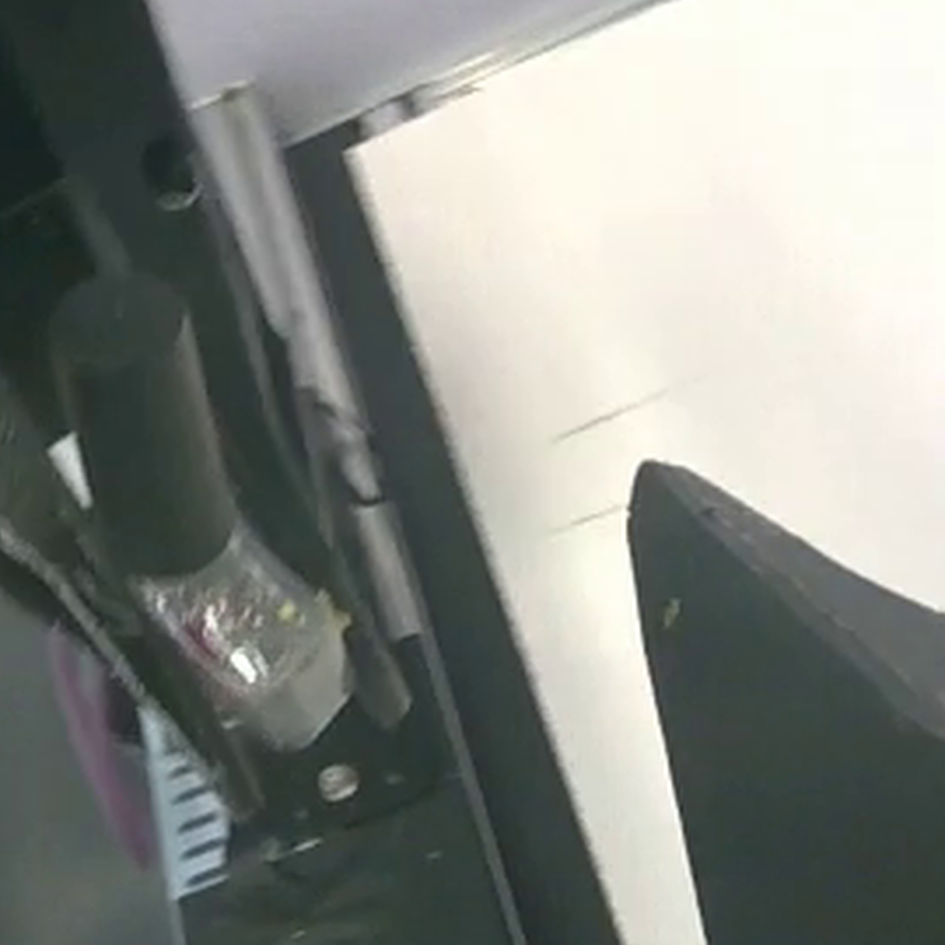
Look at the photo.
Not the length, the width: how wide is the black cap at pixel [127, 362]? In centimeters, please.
1.4 centimeters.
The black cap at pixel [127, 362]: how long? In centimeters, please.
3.5 centimeters.
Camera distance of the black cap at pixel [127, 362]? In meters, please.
0.142 meters.
